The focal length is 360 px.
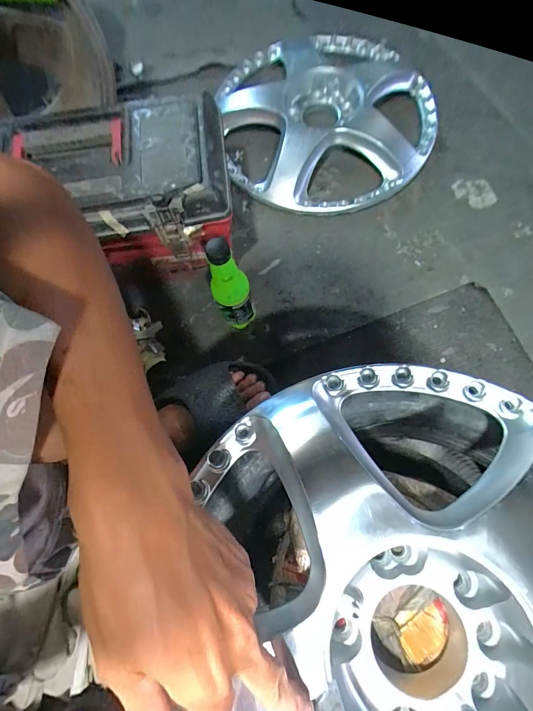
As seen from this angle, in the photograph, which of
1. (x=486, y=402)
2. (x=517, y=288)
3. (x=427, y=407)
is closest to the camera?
(x=486, y=402)

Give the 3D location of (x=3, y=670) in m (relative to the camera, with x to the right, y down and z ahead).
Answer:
(-0.310, 0.371, 0.430)

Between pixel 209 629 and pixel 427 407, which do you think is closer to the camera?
pixel 209 629

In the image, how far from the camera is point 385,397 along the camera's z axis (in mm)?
416

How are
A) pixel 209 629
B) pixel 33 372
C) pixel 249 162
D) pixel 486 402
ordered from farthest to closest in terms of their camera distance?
pixel 249 162, pixel 486 402, pixel 209 629, pixel 33 372

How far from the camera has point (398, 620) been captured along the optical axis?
330mm

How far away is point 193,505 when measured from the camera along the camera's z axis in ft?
0.610

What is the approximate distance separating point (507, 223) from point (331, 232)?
0.308 m

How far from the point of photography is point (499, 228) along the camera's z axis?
2.119 ft

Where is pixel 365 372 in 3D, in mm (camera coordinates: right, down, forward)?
(97, 16, 357)

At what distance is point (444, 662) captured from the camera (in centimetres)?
30.3

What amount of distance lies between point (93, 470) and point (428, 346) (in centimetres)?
55.4

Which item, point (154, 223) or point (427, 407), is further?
point (154, 223)

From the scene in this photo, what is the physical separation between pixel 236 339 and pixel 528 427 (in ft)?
1.392

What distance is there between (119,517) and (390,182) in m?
0.691

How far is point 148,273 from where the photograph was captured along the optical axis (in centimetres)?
63.2

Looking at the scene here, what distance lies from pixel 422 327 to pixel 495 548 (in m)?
0.399

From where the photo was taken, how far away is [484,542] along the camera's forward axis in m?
0.268

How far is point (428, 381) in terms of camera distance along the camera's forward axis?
0.350 meters

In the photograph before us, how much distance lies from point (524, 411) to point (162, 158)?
1.692 feet

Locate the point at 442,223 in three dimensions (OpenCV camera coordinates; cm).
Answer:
(32.1, -24.1, 66.3)

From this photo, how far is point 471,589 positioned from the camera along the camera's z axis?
0.311 metres

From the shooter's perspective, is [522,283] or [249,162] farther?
[249,162]
